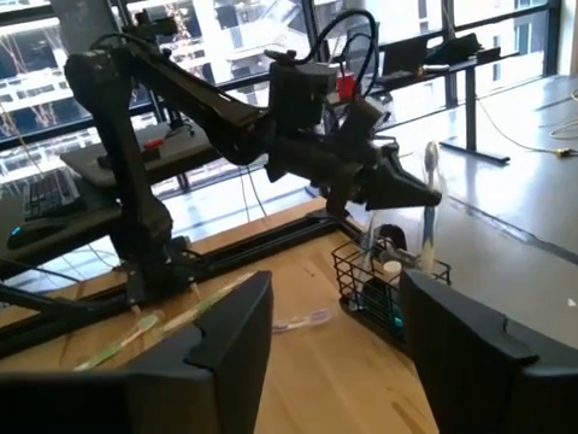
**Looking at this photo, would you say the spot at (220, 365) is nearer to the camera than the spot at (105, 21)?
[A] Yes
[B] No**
[A] Yes

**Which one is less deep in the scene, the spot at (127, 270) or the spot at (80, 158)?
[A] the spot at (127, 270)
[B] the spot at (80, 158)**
[A] the spot at (127, 270)

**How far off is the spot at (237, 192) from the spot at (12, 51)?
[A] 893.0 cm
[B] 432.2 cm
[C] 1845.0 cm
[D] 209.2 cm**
[D] 209.2 cm

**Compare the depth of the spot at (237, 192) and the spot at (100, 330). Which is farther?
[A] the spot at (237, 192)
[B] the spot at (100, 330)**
[A] the spot at (237, 192)

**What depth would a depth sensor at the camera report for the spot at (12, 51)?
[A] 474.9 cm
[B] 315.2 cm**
[B] 315.2 cm

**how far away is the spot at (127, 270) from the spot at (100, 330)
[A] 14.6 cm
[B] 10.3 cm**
[A] 14.6 cm

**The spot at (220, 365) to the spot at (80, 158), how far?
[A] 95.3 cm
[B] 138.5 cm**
[B] 138.5 cm

